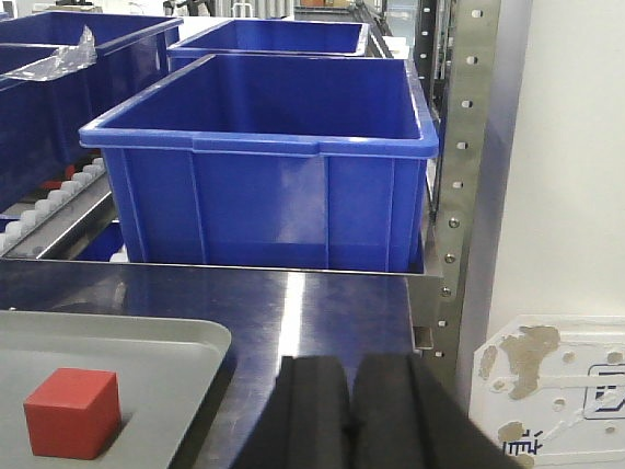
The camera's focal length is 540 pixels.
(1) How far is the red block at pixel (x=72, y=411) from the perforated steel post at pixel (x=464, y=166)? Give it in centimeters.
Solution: The distance is about 51.6 centimeters.
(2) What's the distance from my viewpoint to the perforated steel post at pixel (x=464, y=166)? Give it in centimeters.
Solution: Roughly 67.4 centimeters.
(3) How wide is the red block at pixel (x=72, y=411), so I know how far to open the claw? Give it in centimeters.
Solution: roughly 5.2 centimeters
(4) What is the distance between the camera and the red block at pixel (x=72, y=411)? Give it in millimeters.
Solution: I'd estimate 291 millimeters.
